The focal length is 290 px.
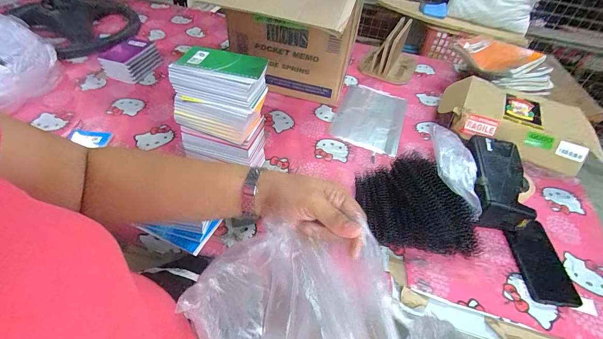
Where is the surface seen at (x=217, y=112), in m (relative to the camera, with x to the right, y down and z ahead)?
(-0.140, -0.095, 0.494)

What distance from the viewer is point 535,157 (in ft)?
2.12

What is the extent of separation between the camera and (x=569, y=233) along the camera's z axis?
0.58 m

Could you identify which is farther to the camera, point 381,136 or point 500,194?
point 381,136

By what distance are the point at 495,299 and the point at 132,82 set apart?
0.94m

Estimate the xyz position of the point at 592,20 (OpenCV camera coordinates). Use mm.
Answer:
(1567, -801, 1585)

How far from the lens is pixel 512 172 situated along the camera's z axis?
0.58m

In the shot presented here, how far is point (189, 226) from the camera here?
499 mm

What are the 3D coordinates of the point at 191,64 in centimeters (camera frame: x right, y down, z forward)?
(-16.6, -15.9, 44.6)

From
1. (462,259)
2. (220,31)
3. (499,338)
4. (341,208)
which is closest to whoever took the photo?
(341,208)

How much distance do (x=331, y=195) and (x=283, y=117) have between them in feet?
1.56

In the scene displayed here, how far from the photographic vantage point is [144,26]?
1.00 metres

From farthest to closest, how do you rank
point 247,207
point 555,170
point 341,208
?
point 555,170, point 247,207, point 341,208

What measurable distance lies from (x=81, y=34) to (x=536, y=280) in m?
1.27

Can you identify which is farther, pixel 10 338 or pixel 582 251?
pixel 582 251

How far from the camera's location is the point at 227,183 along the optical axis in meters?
0.32

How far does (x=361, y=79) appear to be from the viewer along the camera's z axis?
3.036 feet

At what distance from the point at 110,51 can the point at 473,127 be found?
970 mm

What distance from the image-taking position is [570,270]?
20.72 inches

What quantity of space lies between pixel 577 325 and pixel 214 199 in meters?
0.58

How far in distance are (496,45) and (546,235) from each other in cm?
63.1

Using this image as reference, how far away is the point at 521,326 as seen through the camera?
45.4 centimetres

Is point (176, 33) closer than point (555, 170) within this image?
No
